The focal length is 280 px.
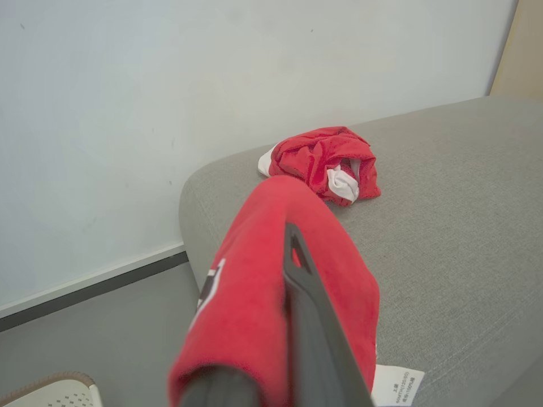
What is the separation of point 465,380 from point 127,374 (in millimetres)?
568

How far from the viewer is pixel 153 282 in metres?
0.709

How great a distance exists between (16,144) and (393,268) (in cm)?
65.8

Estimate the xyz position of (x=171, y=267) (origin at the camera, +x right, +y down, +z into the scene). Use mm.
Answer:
(-265, 169, 746)

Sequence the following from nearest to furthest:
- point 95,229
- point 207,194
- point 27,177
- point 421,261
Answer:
point 421,261 → point 207,194 → point 27,177 → point 95,229

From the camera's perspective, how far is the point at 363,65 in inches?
28.76

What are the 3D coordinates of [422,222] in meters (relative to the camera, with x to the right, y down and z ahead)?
(0.167, 0.021, 0.299)

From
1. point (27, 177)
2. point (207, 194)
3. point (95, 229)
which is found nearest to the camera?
point (207, 194)

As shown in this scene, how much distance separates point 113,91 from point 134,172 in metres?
0.173

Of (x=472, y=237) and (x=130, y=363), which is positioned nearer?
(x=472, y=237)

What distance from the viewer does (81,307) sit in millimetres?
665

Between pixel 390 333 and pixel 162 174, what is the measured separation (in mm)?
588

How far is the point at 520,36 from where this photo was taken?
0.813 m

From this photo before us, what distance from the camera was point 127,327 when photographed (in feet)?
2.012

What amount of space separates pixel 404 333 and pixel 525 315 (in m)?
0.127

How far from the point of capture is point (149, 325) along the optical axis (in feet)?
2.009

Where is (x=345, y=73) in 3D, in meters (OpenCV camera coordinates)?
(0.196, -0.344, 0.721)

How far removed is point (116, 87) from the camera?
53.7cm

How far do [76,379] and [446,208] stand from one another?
0.587 meters

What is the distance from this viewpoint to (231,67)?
0.606m

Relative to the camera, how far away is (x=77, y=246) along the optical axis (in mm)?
660

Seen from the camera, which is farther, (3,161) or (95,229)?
(95,229)

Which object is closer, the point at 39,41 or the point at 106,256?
the point at 39,41
